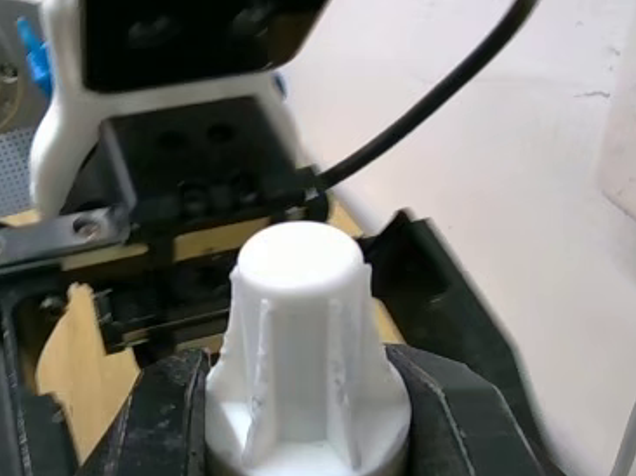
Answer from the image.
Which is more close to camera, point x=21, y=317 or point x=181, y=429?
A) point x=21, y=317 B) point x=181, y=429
B
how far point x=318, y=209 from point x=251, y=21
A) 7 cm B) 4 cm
B
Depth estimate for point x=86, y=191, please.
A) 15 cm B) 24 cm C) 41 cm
A
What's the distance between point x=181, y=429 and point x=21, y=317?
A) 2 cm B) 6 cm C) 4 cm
B
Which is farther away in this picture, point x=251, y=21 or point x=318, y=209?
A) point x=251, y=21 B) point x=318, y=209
B
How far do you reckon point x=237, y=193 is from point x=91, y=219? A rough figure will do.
3 cm
